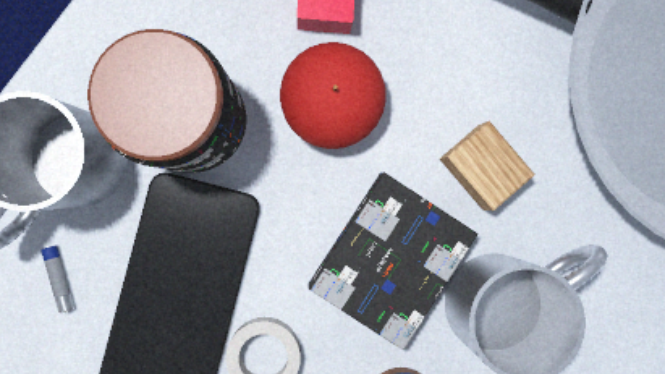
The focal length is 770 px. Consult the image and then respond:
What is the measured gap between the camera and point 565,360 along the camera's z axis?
451 mm

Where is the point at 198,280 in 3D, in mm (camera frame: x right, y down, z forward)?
(-89, 63, 516)

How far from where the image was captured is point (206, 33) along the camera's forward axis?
52.5 cm

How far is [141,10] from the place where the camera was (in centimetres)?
52.4

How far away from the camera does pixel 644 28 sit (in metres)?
0.531

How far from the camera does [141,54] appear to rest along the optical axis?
388 millimetres

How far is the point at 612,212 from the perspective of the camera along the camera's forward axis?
1.751ft

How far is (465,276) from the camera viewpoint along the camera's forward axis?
1.639 feet

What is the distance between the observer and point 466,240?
1.646ft

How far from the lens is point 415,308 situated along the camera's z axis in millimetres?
500
